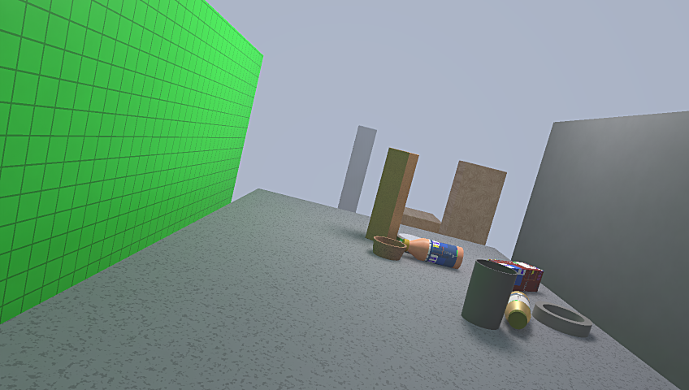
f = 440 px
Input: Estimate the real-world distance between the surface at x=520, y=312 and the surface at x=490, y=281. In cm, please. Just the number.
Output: 8.3
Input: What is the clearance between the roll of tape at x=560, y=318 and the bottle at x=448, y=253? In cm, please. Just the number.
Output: 21.3
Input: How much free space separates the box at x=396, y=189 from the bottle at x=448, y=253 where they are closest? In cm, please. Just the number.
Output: 6.3
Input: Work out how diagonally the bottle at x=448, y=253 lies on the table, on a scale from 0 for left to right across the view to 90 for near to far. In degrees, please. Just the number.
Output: 1
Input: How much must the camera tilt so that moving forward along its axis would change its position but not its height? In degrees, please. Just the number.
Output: 7
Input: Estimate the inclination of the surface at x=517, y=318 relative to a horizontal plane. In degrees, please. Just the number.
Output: 90
